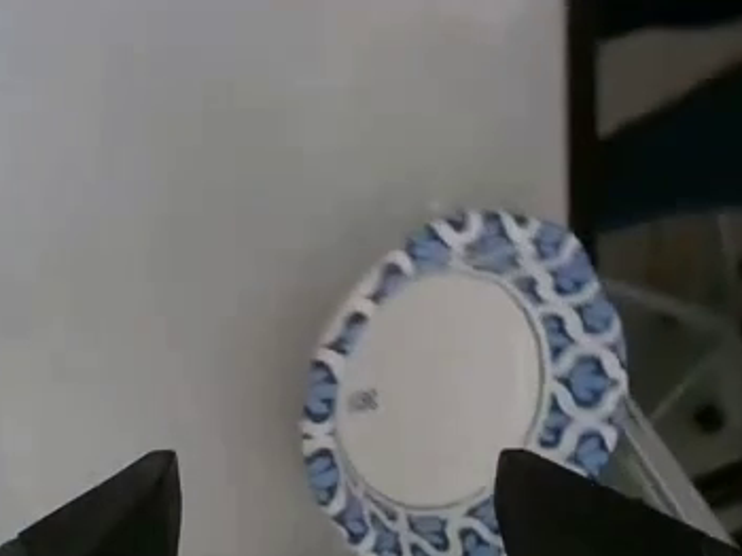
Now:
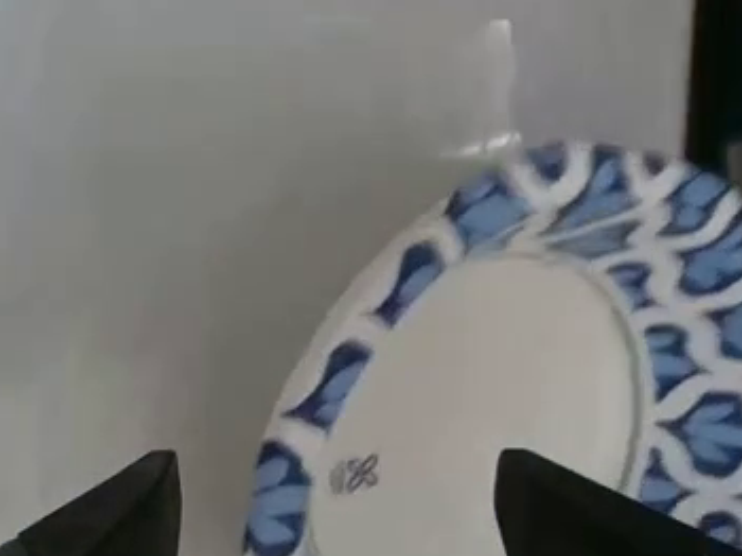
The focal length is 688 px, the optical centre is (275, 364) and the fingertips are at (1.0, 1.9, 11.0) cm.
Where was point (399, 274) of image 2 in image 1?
[382, 277]
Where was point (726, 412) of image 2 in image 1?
[591, 368]
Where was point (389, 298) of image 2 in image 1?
[377, 290]
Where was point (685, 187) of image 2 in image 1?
[540, 232]
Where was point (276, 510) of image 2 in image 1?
[321, 396]
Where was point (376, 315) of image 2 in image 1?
[369, 298]
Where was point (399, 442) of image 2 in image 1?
[393, 381]
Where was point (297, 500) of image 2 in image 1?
[332, 394]
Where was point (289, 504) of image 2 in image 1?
[328, 393]
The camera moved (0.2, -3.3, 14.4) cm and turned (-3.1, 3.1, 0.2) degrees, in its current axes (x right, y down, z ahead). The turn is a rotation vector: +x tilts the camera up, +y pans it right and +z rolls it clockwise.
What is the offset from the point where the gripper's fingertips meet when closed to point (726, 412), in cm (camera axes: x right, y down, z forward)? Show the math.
Match in image 1: (591, 368)
Lens distortion: small
Without the rotation = (591, 368) rotated by (3.1, -3.1, -0.2) degrees = (547, 330)
Parallax in x = 547 - 726 = -179 px
Pixels from centre = 547 - 275 = 272 px
Depth = (focal length · move right - pixels from centre · move ahead) / parallax = (688 · 0.2 - 272 · 14.4) / (-179) = (137.6 - 3916.8) / (-179) = -3779.2 / (-179) = 21.1 cm
Right of the camera ≈ 14.0 cm
Down from the camera ≈ 1.5 cm
From the fingertips = (right, down, depth) - fingertips = (14.0, 1.5, 21.1) - (1.0, 1.9, 11.0) = (13.0, -0.4, 10.1) cm
Between the fingers? no
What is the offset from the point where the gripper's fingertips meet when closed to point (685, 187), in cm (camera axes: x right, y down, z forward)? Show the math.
Match in image 1: (540, 232)
Lens distortion: small
Without the rotation = (540, 232) rotated by (3.1, -3.1, -0.2) degrees = (500, 195)
Parallax in x = 500 - 685 = -185 px
Pixels from centre = 500 - 275 = 225 px
Depth = (focal length · move right - pixels from centre · move ahead) / parallax = (688 · 0.2 - 225 · 14.4) / (-185) = (137.6 - 3240) / (-185) = -3102.4 / (-185) = 16.8 cm
Right of the camera = (x - centre x) · depth / focal length = (685 - 275) · 16.8 / 688 = 10.0 cm
Down from the camera = (y - centre y) · depth / focal length = (187 - 364) · 16.8 / 688 = -4.3 cm
From the fingertips = (right, down, depth) - fingertips = (10.0, -4.3, 16.8) - (1.0, 1.9, 11.0) = (9.0, -6.2, 5.8) cm
Between the fingers? no
